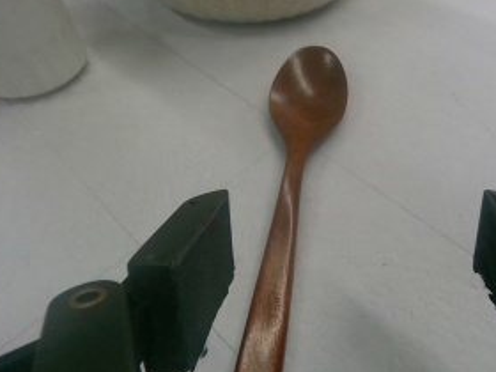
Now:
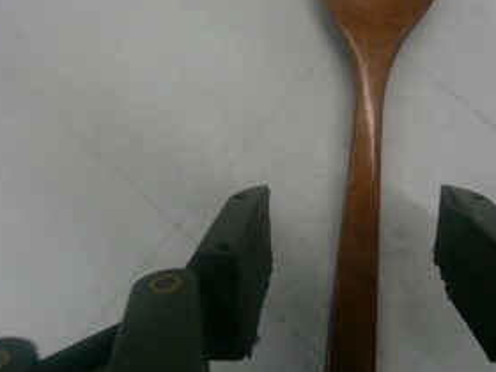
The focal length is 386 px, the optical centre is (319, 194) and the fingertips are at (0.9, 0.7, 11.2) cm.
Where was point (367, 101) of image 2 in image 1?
[291, 165]
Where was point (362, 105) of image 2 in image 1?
[288, 168]
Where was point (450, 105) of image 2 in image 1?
[353, 180]
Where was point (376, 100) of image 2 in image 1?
[298, 164]
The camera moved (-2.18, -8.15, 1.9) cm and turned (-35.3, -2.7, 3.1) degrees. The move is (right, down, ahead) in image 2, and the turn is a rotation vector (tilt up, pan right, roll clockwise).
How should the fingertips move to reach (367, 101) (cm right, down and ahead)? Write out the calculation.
Match in image 1: (291, 165)
Lens distortion: small
With the camera's turn undone = (291, 165) rotated by (35.3, 2.7, -3.1) degrees = (295, -123)
Disparity in y = -123 − 101 = -224 px
Pixels from centre = -123 − 194 = -317 px
Depth = (focal length × move down − pixels from centre × move ahead) / disparity = (386 × (-8.15) − (-317) × 1.9) / (-224) = (-3145.9 − (-602.3)) / (-224) = -2543.6 / (-224) = 11.4 cm
Right of the camera = (x − centre x) × depth / focal length = (367 − 319) × 11.4 / 386 = 1.4 cm
Down from the camera = (y − centre y) × depth / focal length = (101 − 194) × 11.4 / 386 = -2.7 cm
Offset = (right, down, depth) − fingertips = (1.4, -2.7, 11.4) − (0.9, 0.7, 11.2) = (0.5, -3.4, 0.2) cm
Is that point where the fingertips would close? no
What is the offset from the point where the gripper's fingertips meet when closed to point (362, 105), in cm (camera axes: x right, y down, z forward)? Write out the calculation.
Match in image 1: (288, 168)
Lens distortion: small
With the camera's turn undone = (288, 168) rotated by (35.3, 2.7, -3.1) degrees = (291, -118)
Disparity in y = -118 − 105 = -223 px
Pixels from centre = -118 − 194 = -312 px
Depth = (focal length × move down − pixels from centre × move ahead) / disparity = (386 × (-8.15) − (-312) × 1.9) / (-223) = (-3145.9 − (-592.8)) / (-223) = -2553.1 / (-223) = 11.4 cm
Right of the camera = (x − centre x) × depth / focal length = (362 − 319) × 11.4 / 386 = 1.3 cm
Down from the camera = (y − centre y) × depth / focal length = (105 − 194) × 11.4 / 386 = -2.6 cm
Offset = (right, down, depth) − fingertips = (1.3, -2.6, 11.4) − (0.9, 0.7, 11.2) = (0.4, -3.3, 0.2) cm
Is that point where the fingertips would close? no
